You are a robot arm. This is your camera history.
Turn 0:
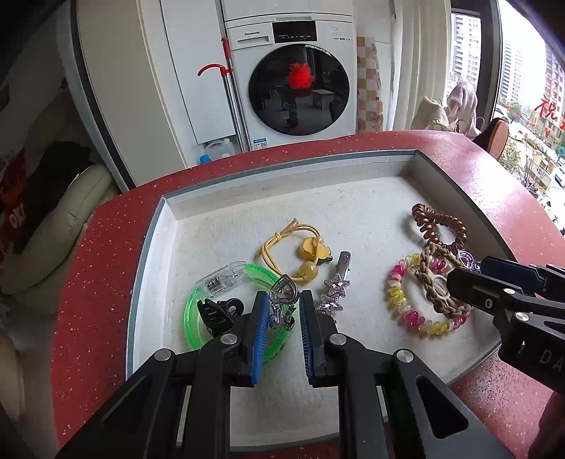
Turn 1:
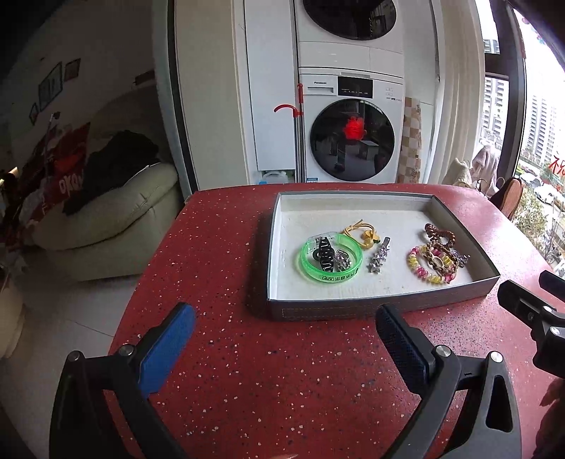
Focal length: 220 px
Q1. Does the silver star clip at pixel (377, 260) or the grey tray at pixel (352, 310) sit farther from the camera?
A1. The silver star clip

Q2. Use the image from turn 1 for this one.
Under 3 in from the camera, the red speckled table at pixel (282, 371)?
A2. No

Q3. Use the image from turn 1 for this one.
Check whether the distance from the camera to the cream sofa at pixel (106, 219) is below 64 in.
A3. Yes

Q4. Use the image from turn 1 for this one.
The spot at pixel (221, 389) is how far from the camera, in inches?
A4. 6.0 in

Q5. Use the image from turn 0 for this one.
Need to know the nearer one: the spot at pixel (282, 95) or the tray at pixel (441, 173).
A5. The tray at pixel (441, 173)

